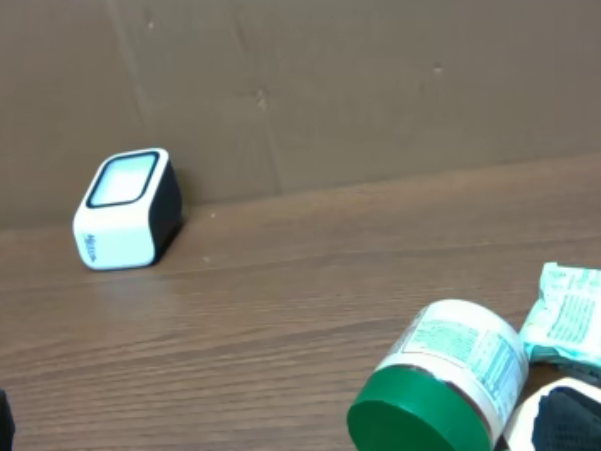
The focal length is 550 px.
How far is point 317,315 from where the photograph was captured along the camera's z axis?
42.9cm

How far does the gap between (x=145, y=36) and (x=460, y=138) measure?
365 millimetres

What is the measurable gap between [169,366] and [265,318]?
0.272 ft

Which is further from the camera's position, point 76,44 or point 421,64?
point 76,44

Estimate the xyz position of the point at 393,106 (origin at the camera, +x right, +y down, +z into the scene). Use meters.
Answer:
(0.099, -0.128, 0.592)

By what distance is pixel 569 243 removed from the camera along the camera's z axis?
17.48 inches

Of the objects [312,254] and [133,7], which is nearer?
[312,254]

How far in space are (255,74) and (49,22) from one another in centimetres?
24.7

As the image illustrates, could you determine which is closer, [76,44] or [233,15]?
[233,15]

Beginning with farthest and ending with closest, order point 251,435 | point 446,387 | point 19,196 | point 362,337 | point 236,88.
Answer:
point 19,196
point 236,88
point 362,337
point 251,435
point 446,387

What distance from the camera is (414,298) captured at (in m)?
0.42

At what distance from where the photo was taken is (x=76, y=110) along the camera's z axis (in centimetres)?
65.7

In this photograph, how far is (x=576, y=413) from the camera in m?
0.09

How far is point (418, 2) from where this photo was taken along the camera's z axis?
21.08 inches

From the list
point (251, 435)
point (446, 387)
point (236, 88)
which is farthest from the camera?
point (236, 88)

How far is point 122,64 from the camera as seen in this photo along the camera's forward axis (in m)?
0.62

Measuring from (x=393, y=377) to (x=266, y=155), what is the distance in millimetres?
421

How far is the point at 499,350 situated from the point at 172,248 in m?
0.40

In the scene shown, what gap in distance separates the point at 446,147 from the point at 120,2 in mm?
391

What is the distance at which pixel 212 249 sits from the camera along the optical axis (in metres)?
0.57

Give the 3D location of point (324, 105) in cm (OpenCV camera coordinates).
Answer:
(2.5, -13.3, 60.3)

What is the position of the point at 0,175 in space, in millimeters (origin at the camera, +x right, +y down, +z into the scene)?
(-412, -68, 729)

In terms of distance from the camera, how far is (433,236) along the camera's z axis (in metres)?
0.50
